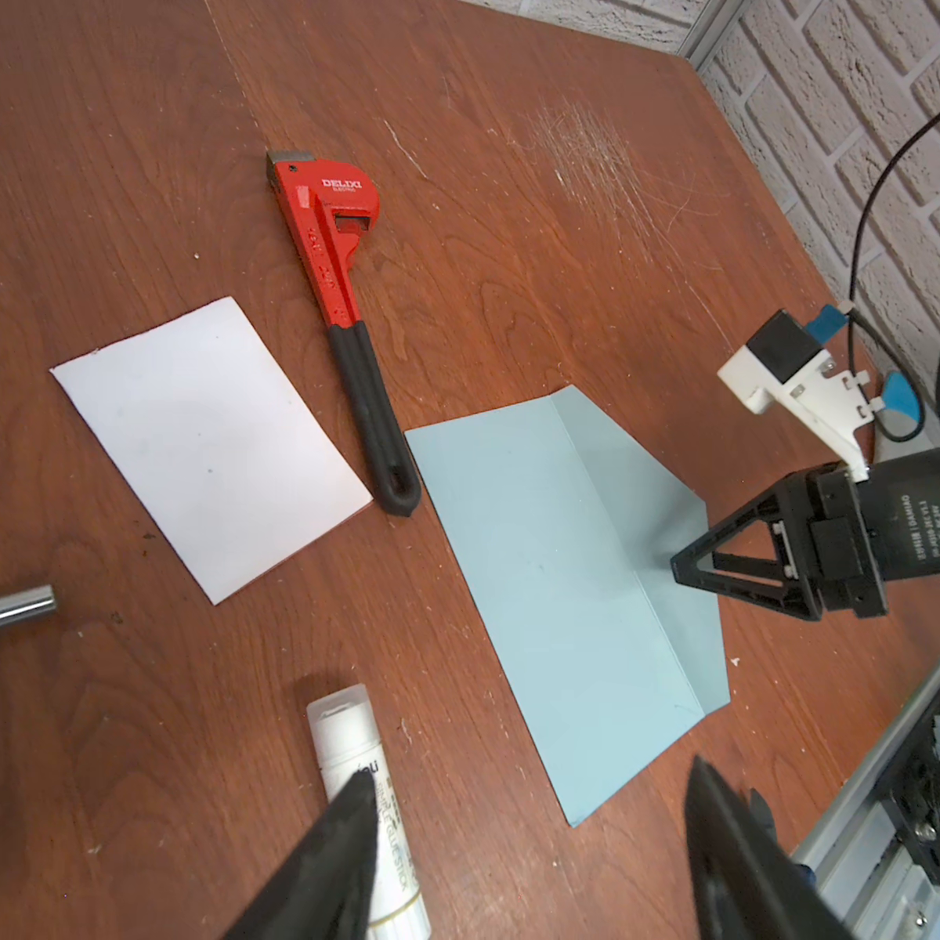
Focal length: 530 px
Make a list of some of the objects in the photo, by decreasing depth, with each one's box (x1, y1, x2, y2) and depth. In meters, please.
red pipe wrench: [267, 151, 421, 516]; 0.320 m
white square paper: [51, 297, 371, 603]; 0.257 m
white cylindrical tube: [307, 685, 431, 940]; 0.222 m

